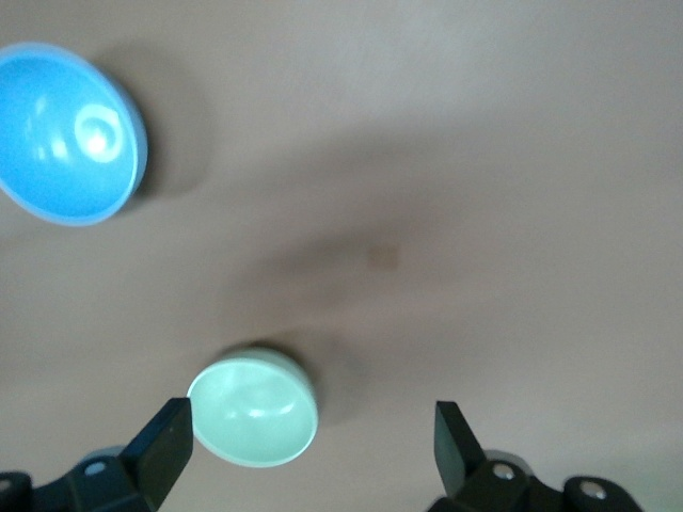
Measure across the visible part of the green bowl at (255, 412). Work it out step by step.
Real size: about 12.4 cm
Opposite edges: (243, 349), (263, 467)
Apparent size = sqrt((263 - 243)^2 + (467 - 349)^2) = 120 px
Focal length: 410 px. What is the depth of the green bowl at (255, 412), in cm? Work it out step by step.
Distance from the camera = focal length * real size / apparent size = 410 * 12.4 / 120 = 42.4 cm
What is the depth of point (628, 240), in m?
0.376
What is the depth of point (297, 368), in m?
0.430
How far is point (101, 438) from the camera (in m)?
0.509
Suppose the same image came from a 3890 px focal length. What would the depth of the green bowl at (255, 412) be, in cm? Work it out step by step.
Distance from the camera = focal length * real size / apparent size = 3890 * 12.4 / 120 = 402.0 cm
